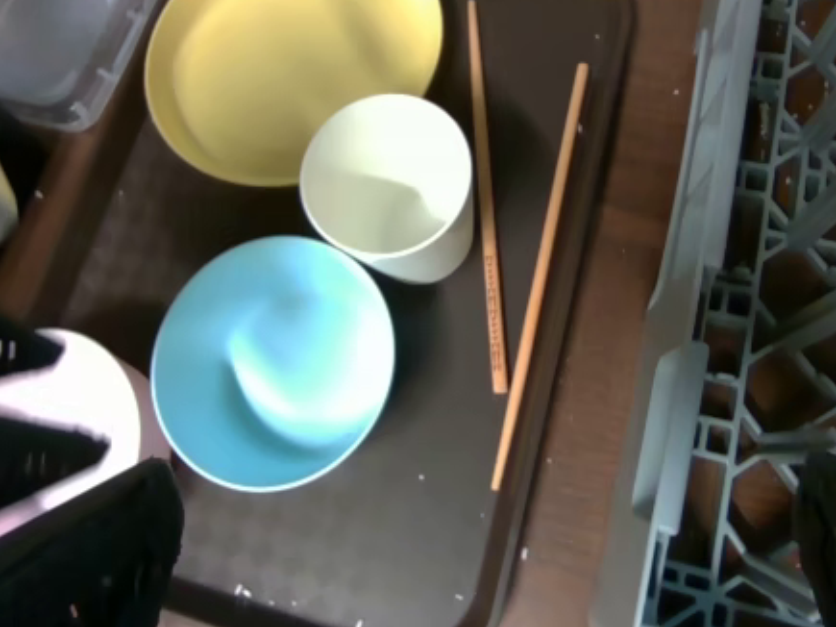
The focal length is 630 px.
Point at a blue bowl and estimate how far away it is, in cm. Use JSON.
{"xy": [273, 360], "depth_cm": 33.8}
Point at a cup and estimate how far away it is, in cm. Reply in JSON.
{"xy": [389, 154], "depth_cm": 31.5}
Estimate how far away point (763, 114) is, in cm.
33.2
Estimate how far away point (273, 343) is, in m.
0.340
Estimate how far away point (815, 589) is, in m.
0.091
